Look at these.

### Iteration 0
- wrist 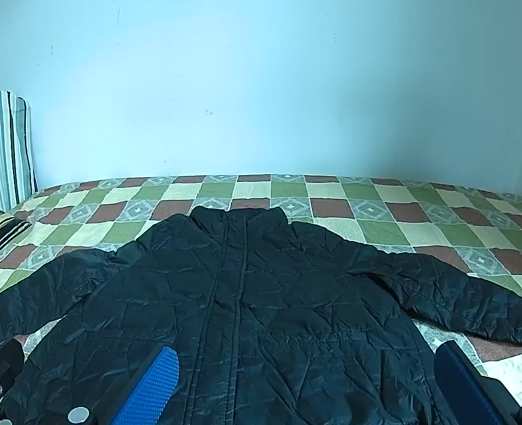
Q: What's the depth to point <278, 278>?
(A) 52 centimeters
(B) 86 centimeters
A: A
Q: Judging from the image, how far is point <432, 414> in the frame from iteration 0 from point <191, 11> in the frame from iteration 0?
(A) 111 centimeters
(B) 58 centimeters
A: A

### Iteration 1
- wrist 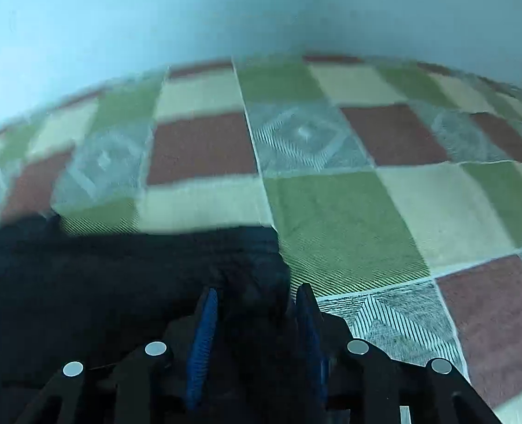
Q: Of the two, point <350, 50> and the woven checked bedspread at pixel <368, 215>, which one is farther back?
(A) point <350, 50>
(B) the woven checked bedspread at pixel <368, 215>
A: A
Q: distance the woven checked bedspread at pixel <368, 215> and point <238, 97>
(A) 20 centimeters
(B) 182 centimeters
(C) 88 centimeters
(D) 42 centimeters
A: A
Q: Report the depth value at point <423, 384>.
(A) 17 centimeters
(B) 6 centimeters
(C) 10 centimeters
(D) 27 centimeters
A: B

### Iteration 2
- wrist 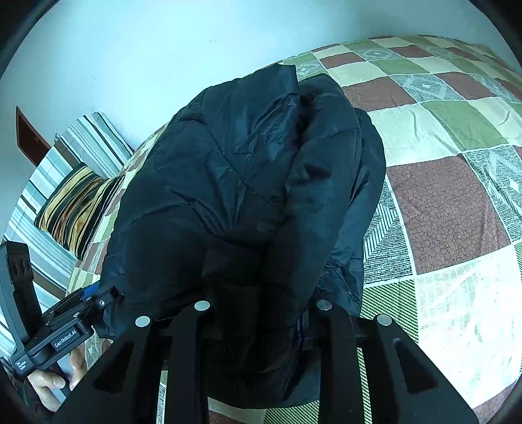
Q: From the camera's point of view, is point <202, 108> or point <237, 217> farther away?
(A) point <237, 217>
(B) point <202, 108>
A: B
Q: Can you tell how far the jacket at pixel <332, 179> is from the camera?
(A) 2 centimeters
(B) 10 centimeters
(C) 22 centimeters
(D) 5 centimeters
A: B
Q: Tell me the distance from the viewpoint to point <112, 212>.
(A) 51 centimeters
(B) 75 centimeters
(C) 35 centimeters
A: A
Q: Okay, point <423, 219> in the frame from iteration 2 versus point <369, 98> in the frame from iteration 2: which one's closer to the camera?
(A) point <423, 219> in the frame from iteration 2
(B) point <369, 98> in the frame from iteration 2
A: A
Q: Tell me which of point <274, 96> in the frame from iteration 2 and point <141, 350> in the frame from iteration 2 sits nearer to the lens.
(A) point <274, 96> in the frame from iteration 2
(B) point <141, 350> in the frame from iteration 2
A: B
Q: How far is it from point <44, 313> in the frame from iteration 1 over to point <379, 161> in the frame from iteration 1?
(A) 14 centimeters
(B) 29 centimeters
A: B
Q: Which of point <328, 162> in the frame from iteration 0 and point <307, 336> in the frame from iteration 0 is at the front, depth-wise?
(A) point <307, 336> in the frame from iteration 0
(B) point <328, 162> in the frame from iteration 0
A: A
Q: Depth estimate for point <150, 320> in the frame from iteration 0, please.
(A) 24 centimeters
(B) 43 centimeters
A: B
